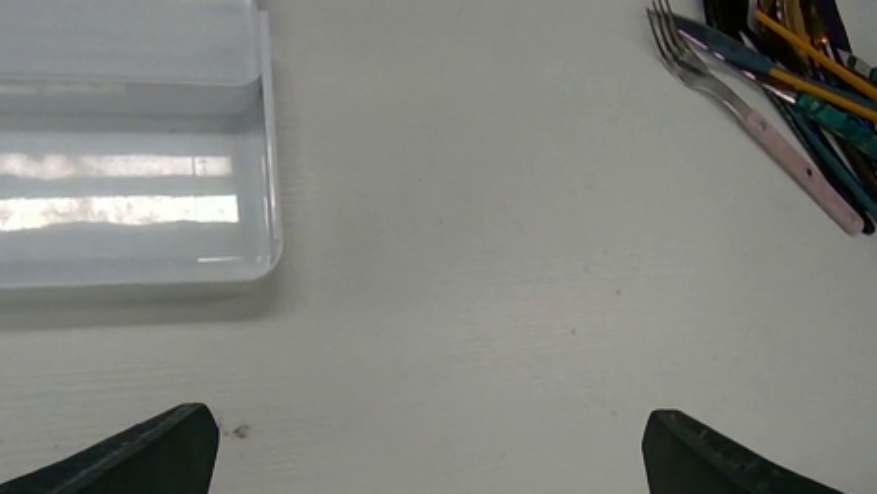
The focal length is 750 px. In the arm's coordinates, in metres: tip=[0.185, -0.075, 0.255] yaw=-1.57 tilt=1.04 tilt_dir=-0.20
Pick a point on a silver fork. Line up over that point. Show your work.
Silver fork: pixel (678, 54)
Going straight down, the gripper lands at: (293, 427)
Offset right in the picture ≈ 0.232 m
Offset up in the picture ≈ 0.236 m
Picture right, in the arm's axes = (cos(yaw), sin(yaw)) = (cos(-1.57), sin(-1.57)) = (0.001, -1.000)
Picture up, in the arm's axes = (-sin(yaw), cos(yaw)) = (1.000, 0.001)
Move = offset right × picture right + offset up × picture up = 0.232 × (0.001, -1.000) + 0.236 × (1.000, 0.001) = (0.236, -0.232) m
New position = tip + move = (0.185, -0.075) + (0.236, -0.232) = (0.421, -0.307) m
Length of the move = √(0.236² + (-0.232)²) = 0.331 m
Lined up to begin with (within 0.02 m)? 0.331 ≥ 0.02, so no
